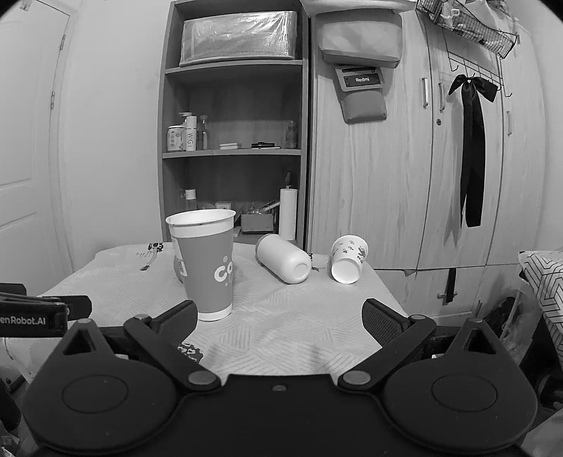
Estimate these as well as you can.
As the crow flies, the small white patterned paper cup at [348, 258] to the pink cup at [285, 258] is 11 cm.
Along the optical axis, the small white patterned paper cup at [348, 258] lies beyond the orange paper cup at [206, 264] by 13 cm.
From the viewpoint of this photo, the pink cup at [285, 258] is 43 cm away.
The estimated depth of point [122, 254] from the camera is 51 cm.
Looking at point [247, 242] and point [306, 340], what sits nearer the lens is point [306, 340].
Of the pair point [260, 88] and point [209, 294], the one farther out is point [260, 88].
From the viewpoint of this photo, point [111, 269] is 44 cm away.
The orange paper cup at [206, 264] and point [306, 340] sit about 15 cm from each other.
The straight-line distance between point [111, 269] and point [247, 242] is 51 cm.
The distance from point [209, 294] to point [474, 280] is 104 cm.
